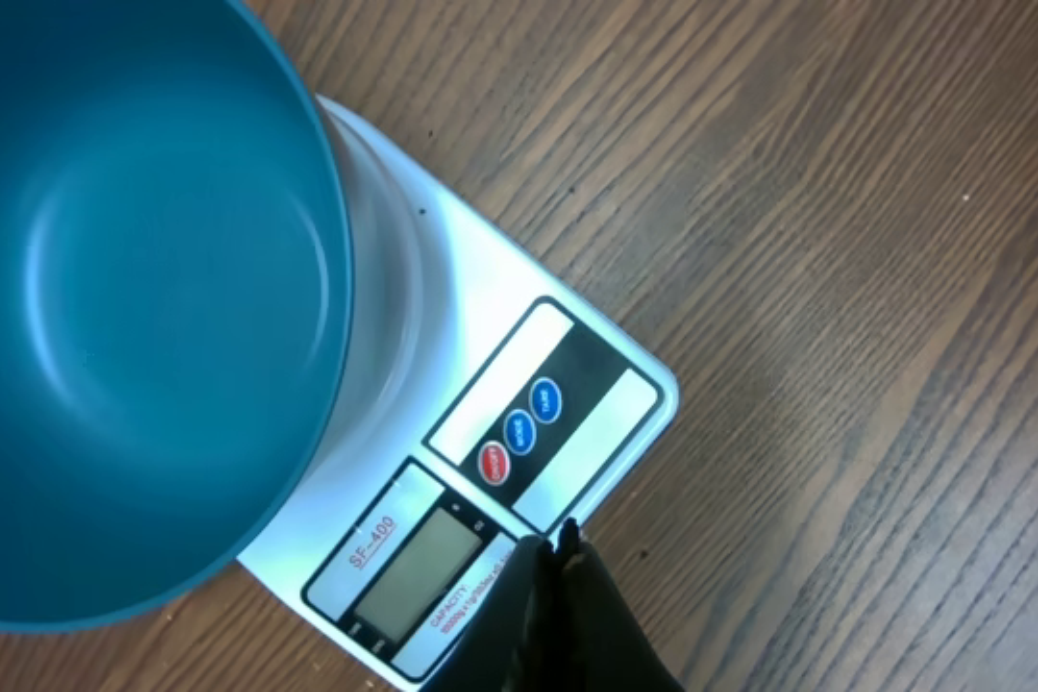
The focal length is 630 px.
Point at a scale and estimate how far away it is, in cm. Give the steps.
Location: (508, 402)
Edge pixels: (246, 564), (510, 241)
Size in pixels = sqrt((510 - 246)**2 + (564 - 241)**2) = 417 px
Physical size ~ 15.1 cm
Depth = focal length * physical size / size in pixels = 630 * 15.1 / 417 = 22.8 cm
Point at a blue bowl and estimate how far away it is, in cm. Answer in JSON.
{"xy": [148, 241], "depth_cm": 20.9}
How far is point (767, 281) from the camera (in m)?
0.225
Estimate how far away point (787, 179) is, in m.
0.224
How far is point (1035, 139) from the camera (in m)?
0.215
